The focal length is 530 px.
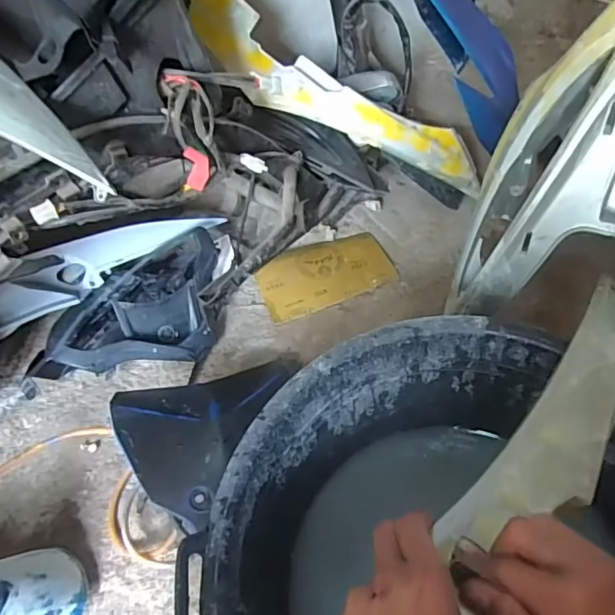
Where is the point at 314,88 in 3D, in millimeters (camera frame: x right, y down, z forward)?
(16, -355, 869)

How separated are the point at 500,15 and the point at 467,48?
712mm

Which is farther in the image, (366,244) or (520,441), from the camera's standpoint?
(366,244)

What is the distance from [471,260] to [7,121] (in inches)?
21.45

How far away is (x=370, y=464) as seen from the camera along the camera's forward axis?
61.8 centimetres

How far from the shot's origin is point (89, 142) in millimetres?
577

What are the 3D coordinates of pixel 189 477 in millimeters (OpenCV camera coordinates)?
(-138, 205, 639)

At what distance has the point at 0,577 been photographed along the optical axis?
0.594 meters

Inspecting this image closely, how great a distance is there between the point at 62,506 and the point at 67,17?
58.9cm

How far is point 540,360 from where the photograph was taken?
53.1 cm

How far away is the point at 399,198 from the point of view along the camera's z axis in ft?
3.331

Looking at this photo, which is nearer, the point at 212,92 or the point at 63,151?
the point at 63,151

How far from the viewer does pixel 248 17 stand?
818 mm

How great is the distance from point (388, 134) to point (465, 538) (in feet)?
2.278

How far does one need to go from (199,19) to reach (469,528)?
80.4 centimetres

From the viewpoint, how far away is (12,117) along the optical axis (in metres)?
0.494

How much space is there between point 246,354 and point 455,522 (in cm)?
54.0

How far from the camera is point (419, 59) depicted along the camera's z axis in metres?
1.268

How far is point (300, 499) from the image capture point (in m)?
0.587

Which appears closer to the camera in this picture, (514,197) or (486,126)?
(514,197)

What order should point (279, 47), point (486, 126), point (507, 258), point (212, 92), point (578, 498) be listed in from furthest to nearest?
point (279, 47), point (486, 126), point (212, 92), point (507, 258), point (578, 498)

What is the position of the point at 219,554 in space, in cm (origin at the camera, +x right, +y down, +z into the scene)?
(-7.7, 22.5, 48.2)

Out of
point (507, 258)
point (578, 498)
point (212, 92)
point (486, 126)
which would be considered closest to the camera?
point (578, 498)
